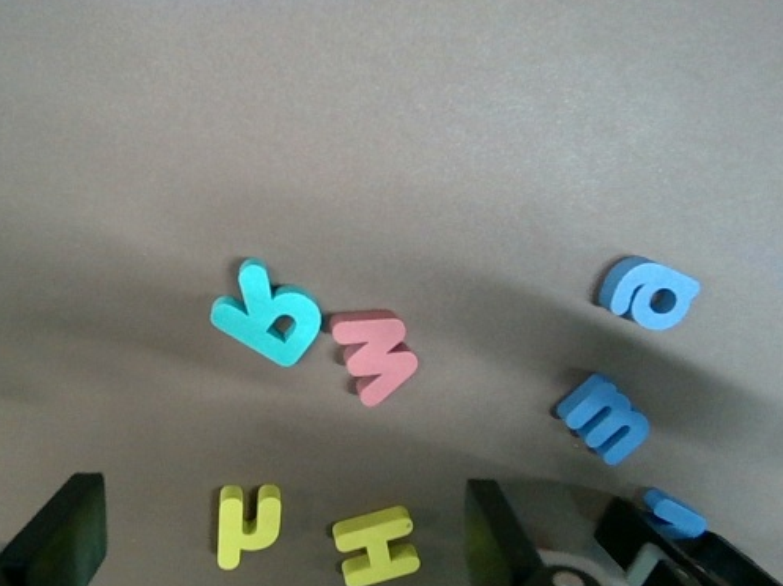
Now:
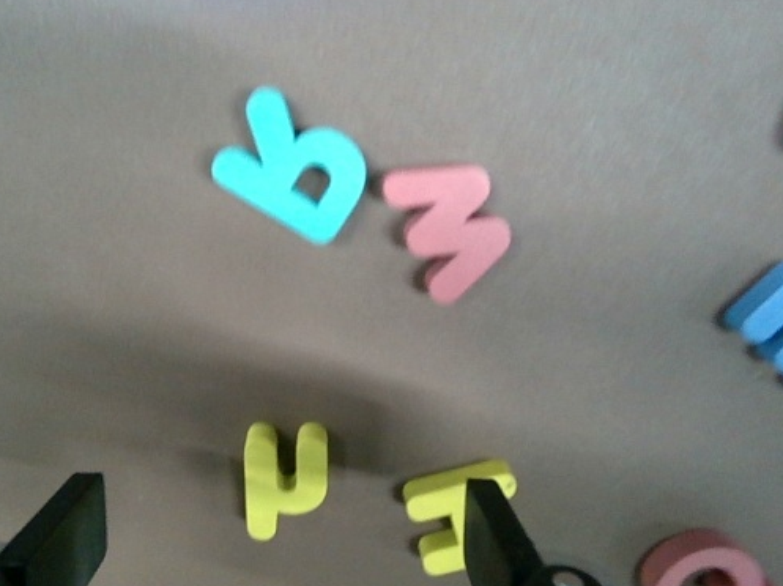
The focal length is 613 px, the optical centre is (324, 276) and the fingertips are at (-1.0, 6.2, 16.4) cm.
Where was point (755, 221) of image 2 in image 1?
[576, 350]
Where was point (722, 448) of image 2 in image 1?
[551, 495]
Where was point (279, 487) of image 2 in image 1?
[243, 530]
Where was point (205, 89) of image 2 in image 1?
[206, 255]
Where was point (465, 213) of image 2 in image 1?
[388, 348]
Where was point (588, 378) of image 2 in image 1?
[465, 452]
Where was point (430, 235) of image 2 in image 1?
[363, 362]
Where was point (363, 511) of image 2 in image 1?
[303, 546]
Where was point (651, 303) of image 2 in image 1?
[508, 402]
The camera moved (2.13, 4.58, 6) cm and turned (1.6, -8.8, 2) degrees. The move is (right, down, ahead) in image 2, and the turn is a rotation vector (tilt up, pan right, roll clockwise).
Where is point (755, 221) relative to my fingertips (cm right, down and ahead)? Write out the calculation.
In image 1: (576, 350)
Lens distortion: small
With the camera's turn undone = (576, 350) rotated by (-1.6, 8.8, -2) degrees = (699, 363)
Disparity in y = 363 - 221 = 142 px
Pixels from centre = 363 - 276 = 87 px
Depth = (focal length · move down - pixels from centre · move ahead) / disparity = (613 · 4.58 - 87 · 6) / 142 = (2807.54 - 522) / 142 = 2285.54 / 142 = 16.1 cm
Right of the camera ≈ 11.5 cm
Down from the camera ≈ -1.5 cm
Offset = (right, down, depth) - fingertips = (11.5, -1.5, 16.1) - (-1.0, 6.2, 16.4) = (12.5, -7.7, -0.3) cm
Between the fingers? no
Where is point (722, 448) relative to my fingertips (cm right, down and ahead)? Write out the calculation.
In image 1: (551, 495)
Lens distortion: small
With the camera's turn undone = (551, 495) rotated by (-1.6, 8.8, -2) degrees = (677, 521)
Disparity in y = 521 - 448 = 73 px
Pixels from centre = 521 - 276 = 245 px
Depth = (focal length · move down - pixels from centre · move ahead) / disparity = (613 · 4.58 - 245 · 6) / 73 = (2807.54 - 1470) / 73 = 1337.54 / 73 = 18.3 cm
Right of the camera ≈ 12.0 cm
Down from the camera ≈ 5.2 cm
Offset = (right, down, depth) - fingertips = (12.0, 5.2, 18.3) - (-1.0, 6.2, 16.4) = (13.0, -1.0, 1.9) cm
Between the fingers? no
